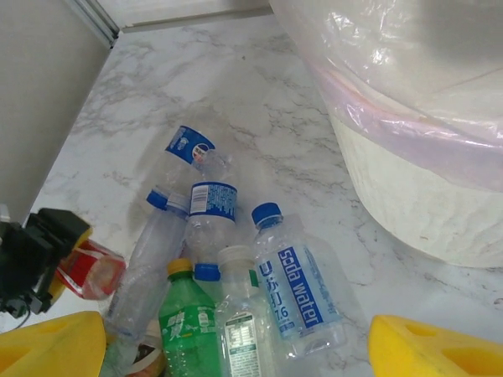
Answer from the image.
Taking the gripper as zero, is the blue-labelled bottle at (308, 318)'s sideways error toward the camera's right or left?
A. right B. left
A
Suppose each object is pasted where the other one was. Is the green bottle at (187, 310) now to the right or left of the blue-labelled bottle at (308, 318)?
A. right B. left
A
